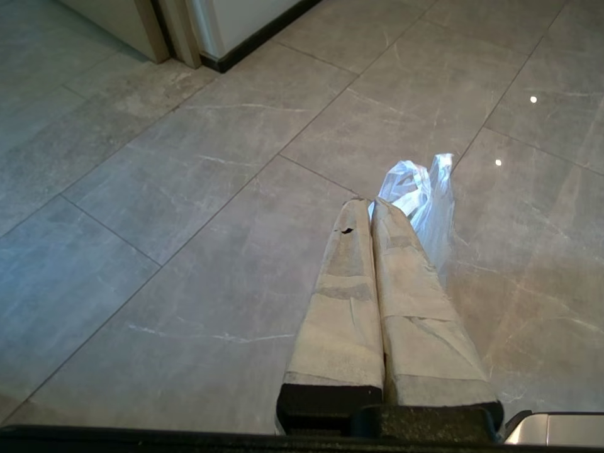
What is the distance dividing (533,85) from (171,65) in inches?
44.83

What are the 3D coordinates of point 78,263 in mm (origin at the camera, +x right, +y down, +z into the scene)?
(-492, 81, 925)

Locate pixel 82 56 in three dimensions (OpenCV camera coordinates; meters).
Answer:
(-0.727, -0.565, 1.400)

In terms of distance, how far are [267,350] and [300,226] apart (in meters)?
0.295

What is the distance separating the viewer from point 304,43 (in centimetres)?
137.7

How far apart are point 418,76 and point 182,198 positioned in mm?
798

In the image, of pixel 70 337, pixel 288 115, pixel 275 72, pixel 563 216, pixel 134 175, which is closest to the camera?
pixel 70 337

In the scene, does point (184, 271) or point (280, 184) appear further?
point (280, 184)

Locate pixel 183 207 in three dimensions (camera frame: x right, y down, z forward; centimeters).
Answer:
(-28.4, -4.6, 99.7)

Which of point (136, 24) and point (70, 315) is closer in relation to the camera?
point (70, 315)

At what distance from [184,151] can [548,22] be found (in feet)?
4.371

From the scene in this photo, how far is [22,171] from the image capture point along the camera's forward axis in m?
1.101

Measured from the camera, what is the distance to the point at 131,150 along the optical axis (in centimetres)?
112.4

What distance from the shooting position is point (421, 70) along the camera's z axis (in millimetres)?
1264

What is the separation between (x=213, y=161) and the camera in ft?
3.547

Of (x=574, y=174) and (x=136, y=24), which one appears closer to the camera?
(x=574, y=174)

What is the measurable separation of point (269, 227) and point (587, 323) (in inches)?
27.42

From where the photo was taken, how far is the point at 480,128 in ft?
3.605

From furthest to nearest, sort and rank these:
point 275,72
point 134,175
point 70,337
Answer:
1. point 275,72
2. point 134,175
3. point 70,337

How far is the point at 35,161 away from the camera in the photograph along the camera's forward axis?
112.0 cm

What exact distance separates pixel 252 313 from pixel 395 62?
93.2 centimetres

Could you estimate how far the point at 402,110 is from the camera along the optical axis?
1159mm

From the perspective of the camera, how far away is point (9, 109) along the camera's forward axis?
1.259 metres
